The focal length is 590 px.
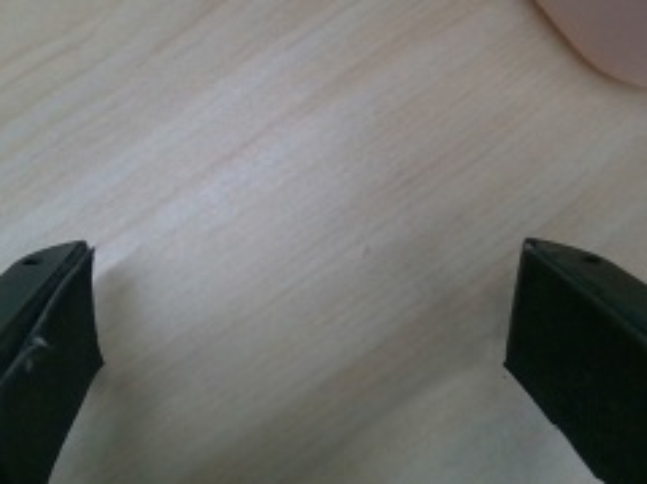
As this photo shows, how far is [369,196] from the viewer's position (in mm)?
117

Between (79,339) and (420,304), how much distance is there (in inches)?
2.50

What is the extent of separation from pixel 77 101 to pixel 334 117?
5.1 cm

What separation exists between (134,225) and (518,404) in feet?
0.261

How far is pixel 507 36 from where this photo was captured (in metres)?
0.128

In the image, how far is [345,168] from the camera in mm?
117

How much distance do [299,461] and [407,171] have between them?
0.059 m

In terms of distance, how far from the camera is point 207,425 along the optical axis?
10.5cm

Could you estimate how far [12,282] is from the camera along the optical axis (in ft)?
0.236

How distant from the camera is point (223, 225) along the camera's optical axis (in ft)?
0.365

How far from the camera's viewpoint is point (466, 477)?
111mm

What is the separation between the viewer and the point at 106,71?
0.370 feet

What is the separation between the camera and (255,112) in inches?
4.58

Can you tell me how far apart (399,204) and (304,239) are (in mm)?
20

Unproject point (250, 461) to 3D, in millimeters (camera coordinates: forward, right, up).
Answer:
(105, -13, -39)

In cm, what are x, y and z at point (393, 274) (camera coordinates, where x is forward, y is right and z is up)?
(11.5, 1.3, -0.6)

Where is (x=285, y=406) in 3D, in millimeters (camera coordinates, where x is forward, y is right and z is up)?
(108, -7, -30)

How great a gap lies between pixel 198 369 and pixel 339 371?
2.6cm
